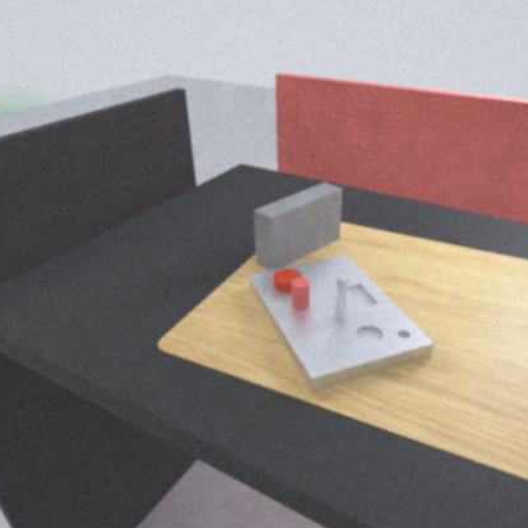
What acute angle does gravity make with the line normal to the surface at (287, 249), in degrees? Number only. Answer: 90
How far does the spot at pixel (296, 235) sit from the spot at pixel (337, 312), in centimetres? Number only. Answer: 15.3
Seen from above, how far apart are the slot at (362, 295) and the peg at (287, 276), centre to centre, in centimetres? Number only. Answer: 8.6
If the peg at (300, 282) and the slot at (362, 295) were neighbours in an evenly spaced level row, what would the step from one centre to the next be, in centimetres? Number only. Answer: 7.1
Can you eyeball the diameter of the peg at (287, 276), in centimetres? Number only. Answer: 3.4
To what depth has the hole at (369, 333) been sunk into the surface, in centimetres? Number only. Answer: 0.4
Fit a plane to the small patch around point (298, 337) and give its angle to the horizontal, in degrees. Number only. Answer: 0
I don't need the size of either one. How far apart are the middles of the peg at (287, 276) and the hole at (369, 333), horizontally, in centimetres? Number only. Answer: 12.3
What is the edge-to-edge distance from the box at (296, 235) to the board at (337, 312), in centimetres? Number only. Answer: 1.9
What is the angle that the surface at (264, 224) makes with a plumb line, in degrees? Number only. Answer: 1
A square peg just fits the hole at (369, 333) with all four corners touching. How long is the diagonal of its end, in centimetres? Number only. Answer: 2.7
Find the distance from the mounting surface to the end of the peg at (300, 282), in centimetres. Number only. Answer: 2.9
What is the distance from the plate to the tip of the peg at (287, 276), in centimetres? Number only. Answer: 1.1
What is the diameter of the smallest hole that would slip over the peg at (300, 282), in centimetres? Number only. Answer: 1.9
